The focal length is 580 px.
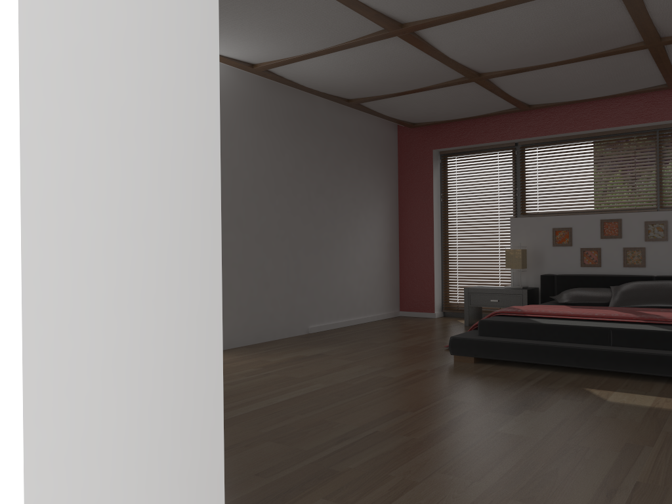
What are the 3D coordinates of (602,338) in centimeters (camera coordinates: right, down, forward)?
(179, 58, 391)

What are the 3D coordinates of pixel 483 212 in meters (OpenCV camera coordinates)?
(1.79, -0.47, 7.07)

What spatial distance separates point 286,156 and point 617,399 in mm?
3697

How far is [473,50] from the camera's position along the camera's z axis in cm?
437

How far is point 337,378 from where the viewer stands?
151 inches

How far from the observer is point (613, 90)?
5.56 meters

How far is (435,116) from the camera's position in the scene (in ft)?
21.2

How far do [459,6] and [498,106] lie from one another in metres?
2.74

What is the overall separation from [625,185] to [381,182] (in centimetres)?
271

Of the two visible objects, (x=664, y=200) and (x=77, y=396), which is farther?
(x=664, y=200)

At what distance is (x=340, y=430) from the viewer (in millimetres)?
2729

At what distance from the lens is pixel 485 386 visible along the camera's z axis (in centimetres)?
356

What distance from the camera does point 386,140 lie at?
7.33 m

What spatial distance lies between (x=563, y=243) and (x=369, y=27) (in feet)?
11.4

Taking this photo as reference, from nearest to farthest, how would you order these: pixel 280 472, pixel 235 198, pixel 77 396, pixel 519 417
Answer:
1. pixel 77 396
2. pixel 280 472
3. pixel 519 417
4. pixel 235 198

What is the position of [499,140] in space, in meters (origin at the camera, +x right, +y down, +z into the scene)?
(1.90, -1.29, 6.77)

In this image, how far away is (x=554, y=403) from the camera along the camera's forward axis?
315cm

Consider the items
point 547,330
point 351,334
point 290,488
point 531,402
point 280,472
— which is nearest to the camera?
point 290,488

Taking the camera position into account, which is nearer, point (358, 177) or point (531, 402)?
point (531, 402)

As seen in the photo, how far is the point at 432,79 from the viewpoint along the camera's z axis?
5179mm

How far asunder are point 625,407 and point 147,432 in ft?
10.2

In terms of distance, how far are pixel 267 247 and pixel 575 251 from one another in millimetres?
3270

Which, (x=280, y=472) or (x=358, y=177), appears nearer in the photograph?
(x=280, y=472)
